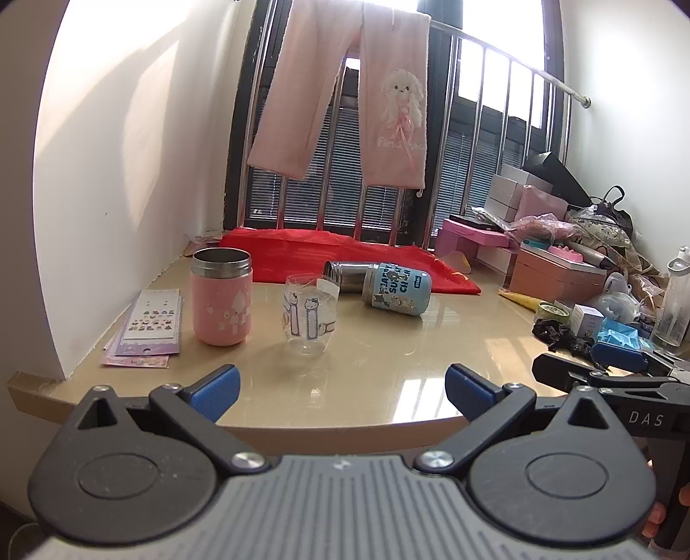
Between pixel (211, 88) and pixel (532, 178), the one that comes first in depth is pixel (211, 88).
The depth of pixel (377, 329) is fifty-one centimetres.
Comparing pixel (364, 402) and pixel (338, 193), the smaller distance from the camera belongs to pixel (364, 402).
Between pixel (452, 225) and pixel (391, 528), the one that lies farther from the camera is pixel (452, 225).
